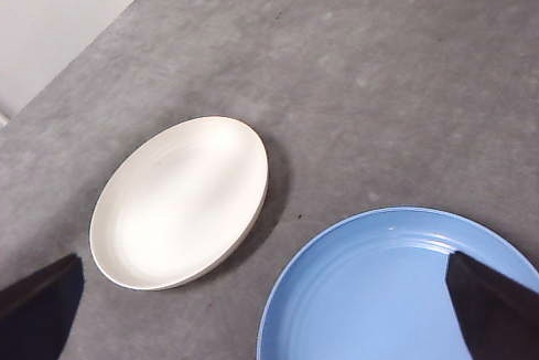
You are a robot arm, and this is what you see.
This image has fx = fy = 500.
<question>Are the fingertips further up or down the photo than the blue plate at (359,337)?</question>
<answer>up</answer>
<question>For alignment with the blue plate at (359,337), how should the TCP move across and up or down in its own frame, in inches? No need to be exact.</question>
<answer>right by 3 in, down by 7 in</answer>
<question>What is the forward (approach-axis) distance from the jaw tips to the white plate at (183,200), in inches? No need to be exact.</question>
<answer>approximately 14 in</answer>
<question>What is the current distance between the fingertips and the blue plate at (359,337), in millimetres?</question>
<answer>approximately 263 mm</answer>
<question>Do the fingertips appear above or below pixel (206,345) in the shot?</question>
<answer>above</answer>
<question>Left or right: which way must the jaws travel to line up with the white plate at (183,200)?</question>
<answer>left</answer>
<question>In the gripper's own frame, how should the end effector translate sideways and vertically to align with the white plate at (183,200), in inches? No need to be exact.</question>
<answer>left by 3 in, down by 6 in</answer>
